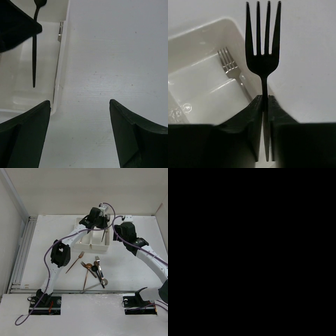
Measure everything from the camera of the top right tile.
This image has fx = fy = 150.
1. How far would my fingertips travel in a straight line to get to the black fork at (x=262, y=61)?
44 mm.
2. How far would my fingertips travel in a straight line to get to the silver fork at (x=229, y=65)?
150 mm.
